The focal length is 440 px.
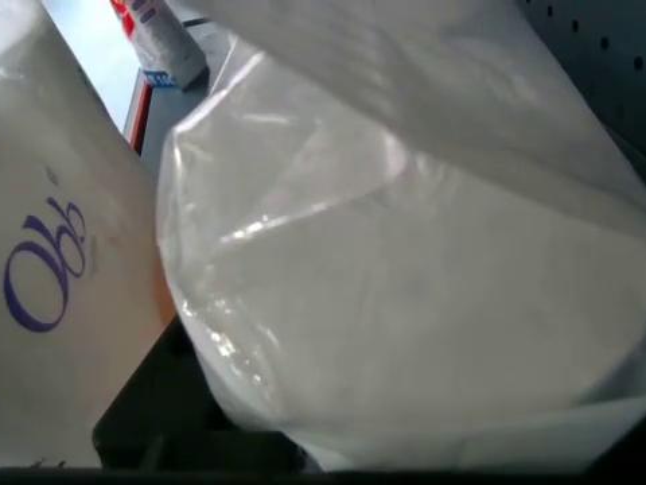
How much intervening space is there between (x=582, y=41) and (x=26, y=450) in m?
0.308

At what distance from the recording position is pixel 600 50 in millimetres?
233

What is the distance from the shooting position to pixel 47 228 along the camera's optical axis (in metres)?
0.127

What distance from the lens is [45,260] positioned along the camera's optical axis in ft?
0.403

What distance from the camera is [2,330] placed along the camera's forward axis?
10.9 centimetres

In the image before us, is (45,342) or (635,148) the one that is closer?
(45,342)

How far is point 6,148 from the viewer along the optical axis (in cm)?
12.1

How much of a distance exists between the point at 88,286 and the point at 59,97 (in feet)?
0.213

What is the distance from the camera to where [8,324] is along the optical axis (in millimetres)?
111

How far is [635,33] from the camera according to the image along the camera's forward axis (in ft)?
0.688

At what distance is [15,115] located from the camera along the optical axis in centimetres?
13.0

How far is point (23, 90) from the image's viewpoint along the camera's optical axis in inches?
5.45

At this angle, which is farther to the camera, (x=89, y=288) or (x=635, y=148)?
(x=635, y=148)

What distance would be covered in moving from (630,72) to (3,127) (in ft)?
0.891

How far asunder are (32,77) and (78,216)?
47 millimetres

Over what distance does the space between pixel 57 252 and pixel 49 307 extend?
0.016 m

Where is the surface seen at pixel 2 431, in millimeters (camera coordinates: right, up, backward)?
(-78, -46, -113)

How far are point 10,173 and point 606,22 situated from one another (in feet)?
0.896

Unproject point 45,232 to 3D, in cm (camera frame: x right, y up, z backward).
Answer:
(-7.6, 0.3, -12.5)

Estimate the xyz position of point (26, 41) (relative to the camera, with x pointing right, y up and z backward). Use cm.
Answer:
(-9.5, 6.5, -14.8)
